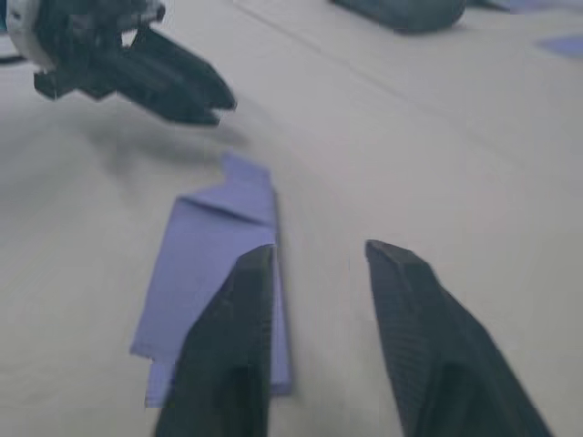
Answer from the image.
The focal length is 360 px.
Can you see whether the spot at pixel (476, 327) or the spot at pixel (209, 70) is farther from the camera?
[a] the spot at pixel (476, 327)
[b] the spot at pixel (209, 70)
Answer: b
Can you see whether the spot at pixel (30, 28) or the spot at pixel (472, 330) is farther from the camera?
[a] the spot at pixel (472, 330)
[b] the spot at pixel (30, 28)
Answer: b
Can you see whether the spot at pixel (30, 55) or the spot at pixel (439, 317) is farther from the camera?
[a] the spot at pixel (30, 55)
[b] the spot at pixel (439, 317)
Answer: a
